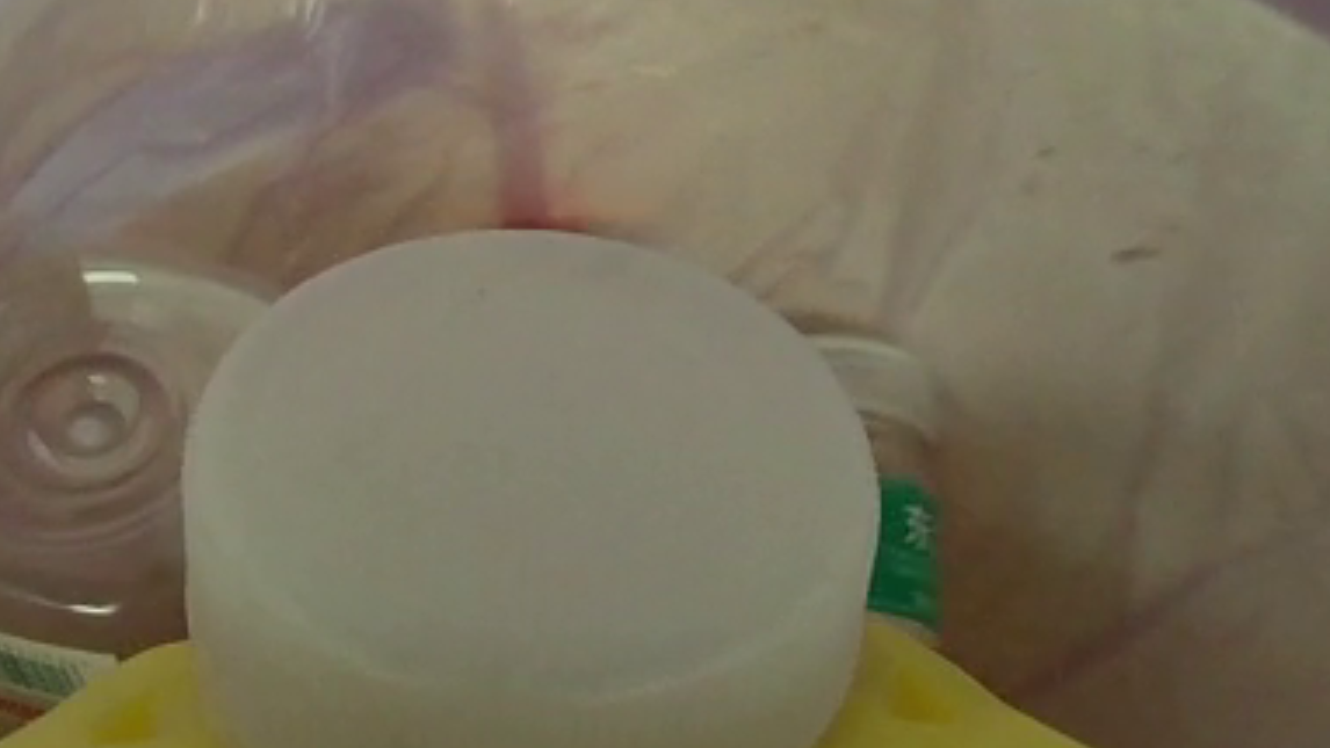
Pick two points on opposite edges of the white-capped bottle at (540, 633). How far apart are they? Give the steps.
Actual size: about 3.4 cm
Edges: (189, 633), (861, 633)
Apparent size = 861 - 189 = 672 px
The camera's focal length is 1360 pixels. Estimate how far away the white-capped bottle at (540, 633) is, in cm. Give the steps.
Depth = focal length * actual size / apparent size = 1360 * 3.4 / 672 = 6.9 cm
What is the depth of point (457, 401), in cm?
7.4
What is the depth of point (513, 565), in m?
0.07
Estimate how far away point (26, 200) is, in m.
0.20
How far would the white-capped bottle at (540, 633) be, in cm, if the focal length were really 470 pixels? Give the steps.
Depth = focal length * actual size / apparent size = 470 * 3.4 / 672 = 2.4 cm
